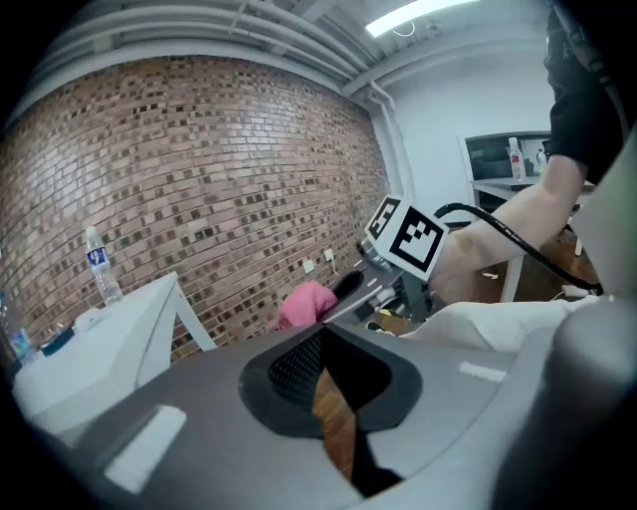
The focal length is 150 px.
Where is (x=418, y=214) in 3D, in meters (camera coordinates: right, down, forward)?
(0.095, -0.035, 0.131)

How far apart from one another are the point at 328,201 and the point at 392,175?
1.723m

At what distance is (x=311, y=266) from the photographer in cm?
122.6

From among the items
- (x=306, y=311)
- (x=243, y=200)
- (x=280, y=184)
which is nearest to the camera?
(x=306, y=311)

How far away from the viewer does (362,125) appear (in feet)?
6.229

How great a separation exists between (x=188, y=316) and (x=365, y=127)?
2.921 metres

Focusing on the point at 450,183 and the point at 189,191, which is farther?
the point at 450,183

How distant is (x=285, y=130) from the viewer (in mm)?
1017

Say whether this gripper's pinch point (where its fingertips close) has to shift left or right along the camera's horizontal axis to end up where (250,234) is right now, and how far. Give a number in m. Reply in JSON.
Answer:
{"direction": "left", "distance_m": 0.452}

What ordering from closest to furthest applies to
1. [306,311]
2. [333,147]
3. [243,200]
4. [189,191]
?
[306,311], [189,191], [243,200], [333,147]

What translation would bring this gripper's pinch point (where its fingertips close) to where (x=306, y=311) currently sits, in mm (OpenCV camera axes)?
(-25, 16, 52)

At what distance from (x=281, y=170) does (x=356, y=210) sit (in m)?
0.990

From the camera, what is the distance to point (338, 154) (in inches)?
58.36

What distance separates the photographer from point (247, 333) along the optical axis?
0.850m

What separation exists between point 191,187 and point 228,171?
0.238 m

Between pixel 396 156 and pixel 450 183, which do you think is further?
pixel 396 156

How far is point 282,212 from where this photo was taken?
103.9 centimetres

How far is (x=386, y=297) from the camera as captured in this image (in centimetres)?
16.1

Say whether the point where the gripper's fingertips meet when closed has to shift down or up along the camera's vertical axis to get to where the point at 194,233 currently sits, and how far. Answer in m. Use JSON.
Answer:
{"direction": "up", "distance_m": 0.142}

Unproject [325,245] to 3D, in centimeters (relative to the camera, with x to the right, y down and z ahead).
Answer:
(4.0, -4.1, 134.9)

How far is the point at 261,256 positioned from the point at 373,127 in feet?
9.277

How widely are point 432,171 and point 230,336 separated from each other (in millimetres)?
2969

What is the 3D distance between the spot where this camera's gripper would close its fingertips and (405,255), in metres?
0.091

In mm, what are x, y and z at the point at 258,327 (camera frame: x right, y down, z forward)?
(-425, 520, 905)

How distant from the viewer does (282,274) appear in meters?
1.045

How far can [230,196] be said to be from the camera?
0.789 metres
